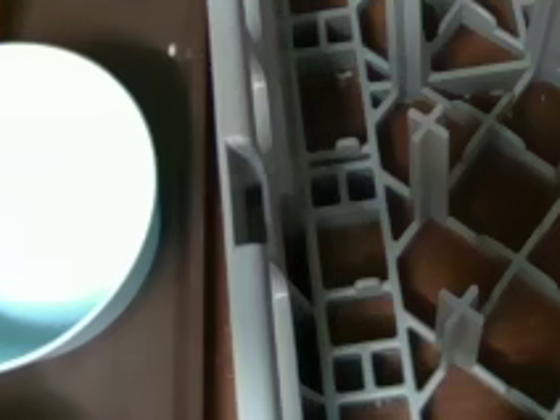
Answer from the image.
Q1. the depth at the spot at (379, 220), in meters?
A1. 0.314 meters.

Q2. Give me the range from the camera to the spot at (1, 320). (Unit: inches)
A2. 13.1 inches.

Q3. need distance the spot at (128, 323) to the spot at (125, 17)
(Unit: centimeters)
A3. 13.3 centimeters.

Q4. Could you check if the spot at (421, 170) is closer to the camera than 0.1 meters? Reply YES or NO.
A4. NO.

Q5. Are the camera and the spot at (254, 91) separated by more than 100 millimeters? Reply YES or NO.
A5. YES.

